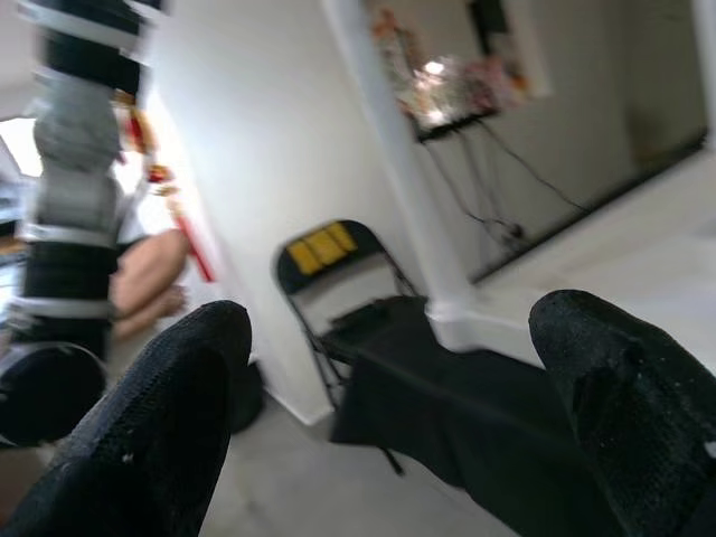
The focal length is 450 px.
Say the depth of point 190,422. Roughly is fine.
7 cm
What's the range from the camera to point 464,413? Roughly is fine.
35 cm
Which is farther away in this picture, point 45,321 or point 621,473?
Point 45,321
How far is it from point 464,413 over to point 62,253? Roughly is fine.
30 cm
